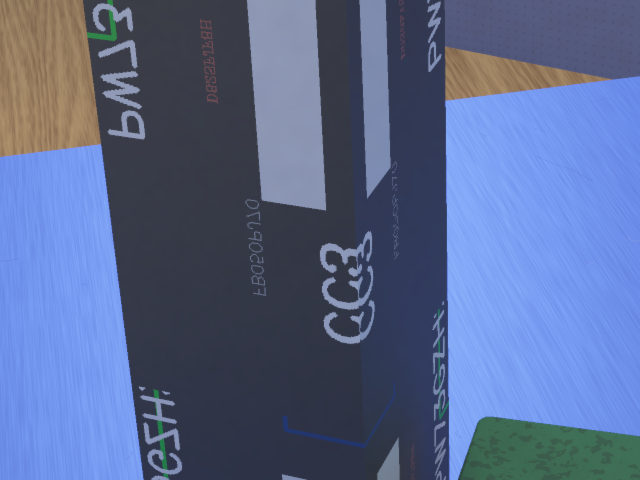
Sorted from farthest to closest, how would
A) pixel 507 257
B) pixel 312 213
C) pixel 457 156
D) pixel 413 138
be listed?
1. pixel 457 156
2. pixel 507 257
3. pixel 413 138
4. pixel 312 213

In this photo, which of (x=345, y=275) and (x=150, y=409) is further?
(x=150, y=409)

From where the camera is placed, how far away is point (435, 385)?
49.3 centimetres

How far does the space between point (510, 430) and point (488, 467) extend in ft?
0.06

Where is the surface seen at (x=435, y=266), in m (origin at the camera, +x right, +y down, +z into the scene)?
(0.032, 0.007, 0.474)

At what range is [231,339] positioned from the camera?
437 mm

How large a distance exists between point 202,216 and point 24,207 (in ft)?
0.97

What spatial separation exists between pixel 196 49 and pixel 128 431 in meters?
0.20

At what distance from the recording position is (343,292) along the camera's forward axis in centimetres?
41.5

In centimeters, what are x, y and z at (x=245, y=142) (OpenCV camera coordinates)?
(-1.8, -2.3, 40.4)

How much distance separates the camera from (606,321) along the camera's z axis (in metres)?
0.61

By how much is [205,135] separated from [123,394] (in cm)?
19.5

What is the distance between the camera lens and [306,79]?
0.39 m

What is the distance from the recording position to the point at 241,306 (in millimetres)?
430

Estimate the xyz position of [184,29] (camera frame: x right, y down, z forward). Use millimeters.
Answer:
(-32, -49, 395)

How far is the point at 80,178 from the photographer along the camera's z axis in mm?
721

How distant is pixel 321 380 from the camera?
0.43 meters

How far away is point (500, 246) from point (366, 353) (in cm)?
23.7

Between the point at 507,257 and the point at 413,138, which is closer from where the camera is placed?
the point at 413,138

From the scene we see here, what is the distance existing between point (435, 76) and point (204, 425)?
11.2 centimetres

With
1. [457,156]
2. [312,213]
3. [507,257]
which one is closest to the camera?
[312,213]

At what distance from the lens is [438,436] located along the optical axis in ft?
1.66
